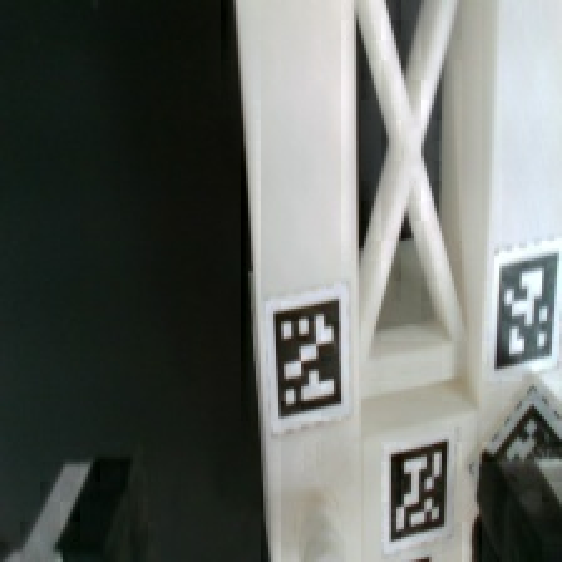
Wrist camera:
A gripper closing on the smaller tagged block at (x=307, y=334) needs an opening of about 2.6 centimeters.
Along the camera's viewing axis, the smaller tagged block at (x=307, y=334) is 12.4 centimeters out.
